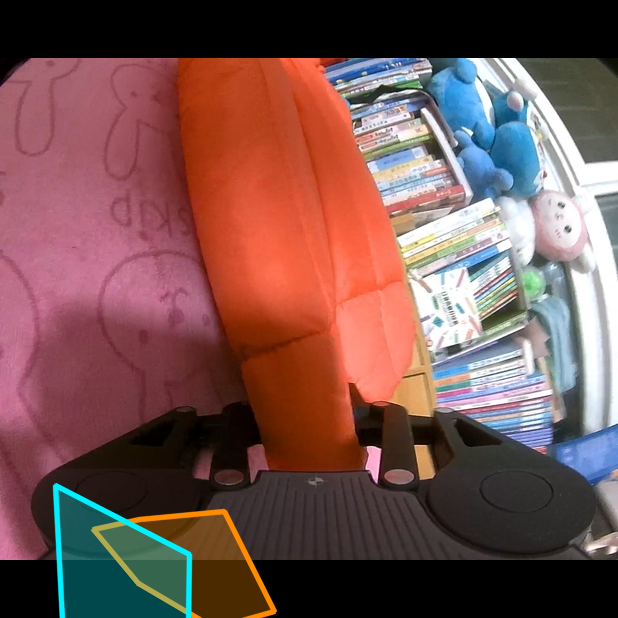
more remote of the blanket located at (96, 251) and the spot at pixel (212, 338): the spot at pixel (212, 338)
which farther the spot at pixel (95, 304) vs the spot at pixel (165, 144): the spot at pixel (165, 144)
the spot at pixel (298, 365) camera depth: 84 mm
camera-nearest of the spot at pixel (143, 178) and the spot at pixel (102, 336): the spot at pixel (102, 336)
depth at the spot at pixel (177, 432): 71 mm
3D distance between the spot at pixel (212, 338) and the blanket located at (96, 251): 71 mm
